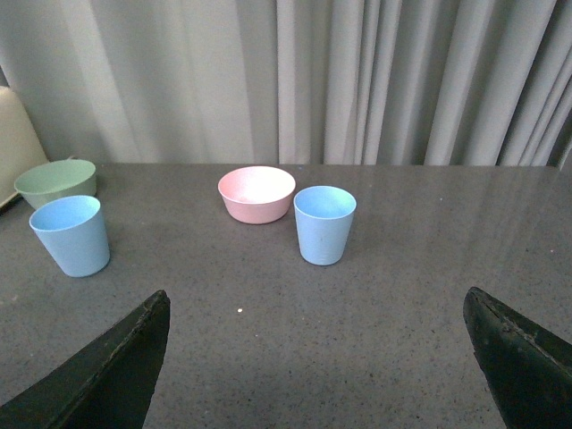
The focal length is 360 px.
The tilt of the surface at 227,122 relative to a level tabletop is 83 deg.
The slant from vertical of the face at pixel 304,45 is 3 deg.
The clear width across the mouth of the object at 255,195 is 0.11 m.
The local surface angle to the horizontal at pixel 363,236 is 0 deg.
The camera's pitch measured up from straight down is 58 deg.
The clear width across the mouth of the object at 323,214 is 0.07 m.
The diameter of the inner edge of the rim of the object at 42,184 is 0.11 m.
